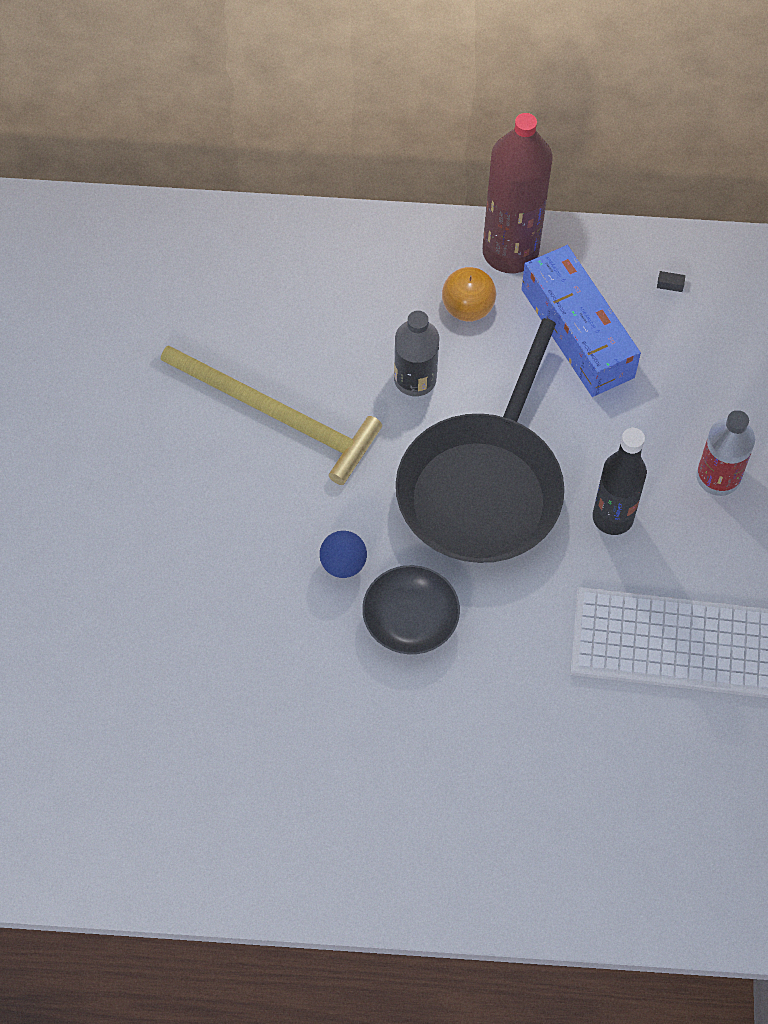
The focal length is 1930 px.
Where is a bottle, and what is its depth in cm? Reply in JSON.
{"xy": [621, 485], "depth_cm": 262.9}
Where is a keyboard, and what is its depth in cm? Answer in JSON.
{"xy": [670, 642], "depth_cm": 266.3}
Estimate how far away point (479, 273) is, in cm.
287.3
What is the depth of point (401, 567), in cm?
269.5
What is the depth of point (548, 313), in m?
2.879
